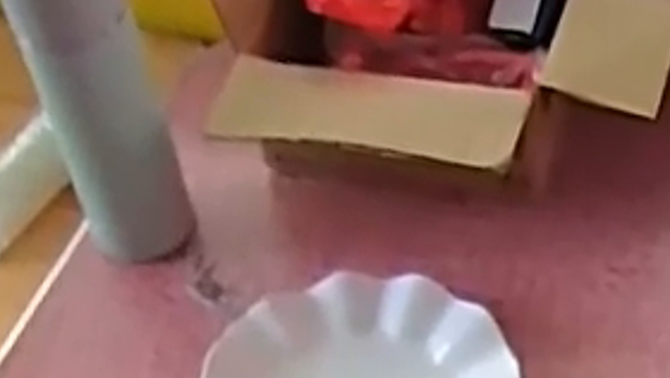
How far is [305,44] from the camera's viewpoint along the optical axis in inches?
36.39

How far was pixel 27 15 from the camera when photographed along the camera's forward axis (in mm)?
777

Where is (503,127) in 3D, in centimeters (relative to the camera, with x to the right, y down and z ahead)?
(9.6, -3.5, 80.1)

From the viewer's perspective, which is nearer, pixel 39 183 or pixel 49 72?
pixel 49 72

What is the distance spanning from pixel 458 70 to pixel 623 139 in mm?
115

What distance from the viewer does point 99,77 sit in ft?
2.67

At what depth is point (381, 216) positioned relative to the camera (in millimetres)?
912

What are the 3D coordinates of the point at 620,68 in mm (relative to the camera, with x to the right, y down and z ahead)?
(175, -74, 851)

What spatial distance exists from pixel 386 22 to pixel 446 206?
12.5cm

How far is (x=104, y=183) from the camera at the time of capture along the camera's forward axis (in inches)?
32.98

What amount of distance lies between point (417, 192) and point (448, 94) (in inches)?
4.24

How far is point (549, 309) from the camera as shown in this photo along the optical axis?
0.84 metres

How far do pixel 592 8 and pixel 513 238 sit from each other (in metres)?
0.15

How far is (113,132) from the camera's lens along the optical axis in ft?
2.72

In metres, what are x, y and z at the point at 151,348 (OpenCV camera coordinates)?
(-0.110, 0.096, 0.869)

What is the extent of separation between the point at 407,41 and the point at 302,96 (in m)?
0.10

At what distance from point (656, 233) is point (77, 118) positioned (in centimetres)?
35.7

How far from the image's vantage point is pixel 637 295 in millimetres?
841

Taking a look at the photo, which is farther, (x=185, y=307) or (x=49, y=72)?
(x=185, y=307)

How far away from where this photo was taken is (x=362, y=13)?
859 mm
